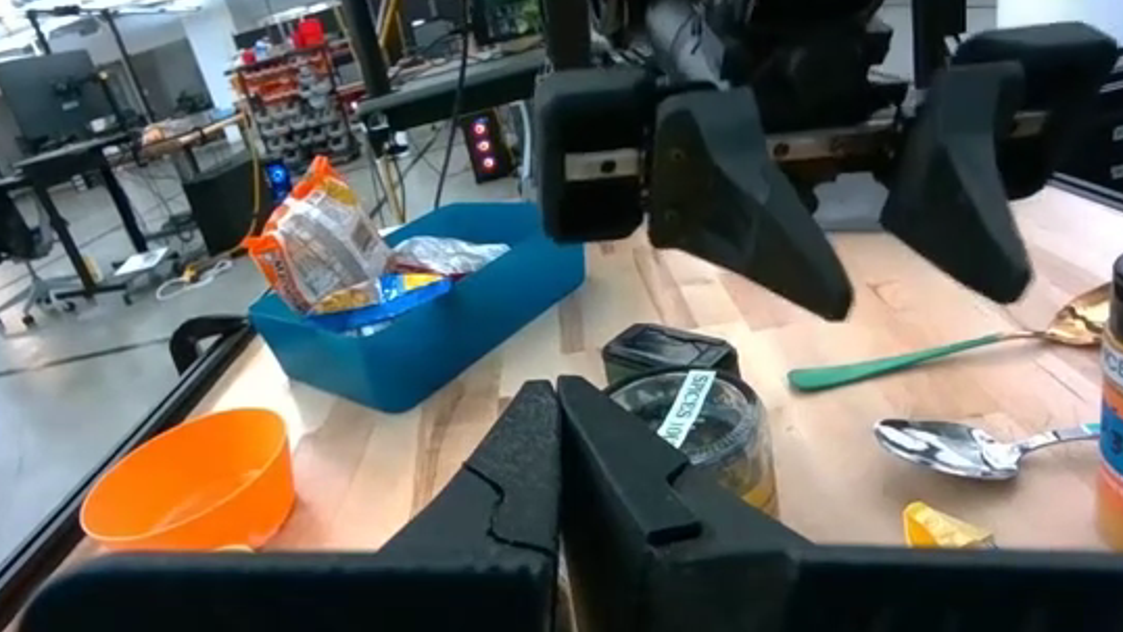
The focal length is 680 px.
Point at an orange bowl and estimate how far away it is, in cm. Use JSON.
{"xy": [186, 478], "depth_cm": 43.5}
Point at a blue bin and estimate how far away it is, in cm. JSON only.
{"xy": [387, 368], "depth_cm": 46.6}
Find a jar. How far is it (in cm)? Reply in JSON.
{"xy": [1115, 518], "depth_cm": 24.4}
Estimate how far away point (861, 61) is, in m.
0.225
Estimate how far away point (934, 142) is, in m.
0.208
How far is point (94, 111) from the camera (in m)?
3.965
